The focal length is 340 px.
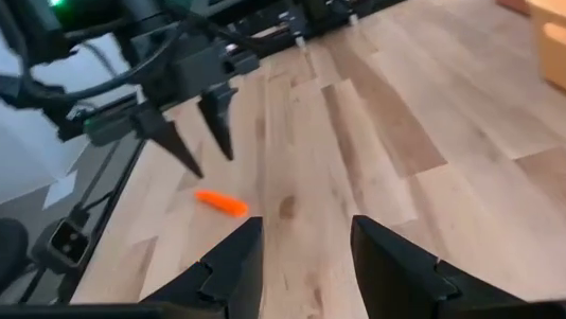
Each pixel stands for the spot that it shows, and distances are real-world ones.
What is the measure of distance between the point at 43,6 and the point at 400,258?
0.914 ft

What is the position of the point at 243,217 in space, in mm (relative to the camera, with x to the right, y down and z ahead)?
(-41, 61, 356)

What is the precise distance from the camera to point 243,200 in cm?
37.8

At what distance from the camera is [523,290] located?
209mm

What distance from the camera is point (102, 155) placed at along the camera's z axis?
2.058ft

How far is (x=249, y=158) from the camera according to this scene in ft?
1.44

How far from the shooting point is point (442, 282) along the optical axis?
64 millimetres

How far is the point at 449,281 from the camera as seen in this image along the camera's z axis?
0.06 metres

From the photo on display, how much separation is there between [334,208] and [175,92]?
178 mm

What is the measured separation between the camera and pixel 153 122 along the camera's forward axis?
314 mm

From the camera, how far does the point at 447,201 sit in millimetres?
279

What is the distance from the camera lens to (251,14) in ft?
3.34

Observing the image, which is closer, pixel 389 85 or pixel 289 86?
pixel 389 85

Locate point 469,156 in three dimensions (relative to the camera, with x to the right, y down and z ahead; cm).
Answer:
(16.5, -0.3, 30.6)

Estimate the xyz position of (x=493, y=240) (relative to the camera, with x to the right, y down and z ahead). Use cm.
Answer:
(14.7, 5.7, 24.0)

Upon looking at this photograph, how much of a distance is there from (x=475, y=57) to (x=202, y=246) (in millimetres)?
385

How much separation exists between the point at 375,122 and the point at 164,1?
0.25m

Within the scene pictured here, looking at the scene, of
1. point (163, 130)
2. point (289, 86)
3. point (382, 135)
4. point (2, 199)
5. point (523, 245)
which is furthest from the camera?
point (2, 199)

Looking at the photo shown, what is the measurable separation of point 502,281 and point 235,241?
209mm

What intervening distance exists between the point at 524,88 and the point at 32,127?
2867mm

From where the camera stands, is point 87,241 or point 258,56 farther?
point 258,56

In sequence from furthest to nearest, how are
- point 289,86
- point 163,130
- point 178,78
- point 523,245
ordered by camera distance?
point 289,86 > point 163,130 > point 178,78 > point 523,245

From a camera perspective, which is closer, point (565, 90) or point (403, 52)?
point (565, 90)
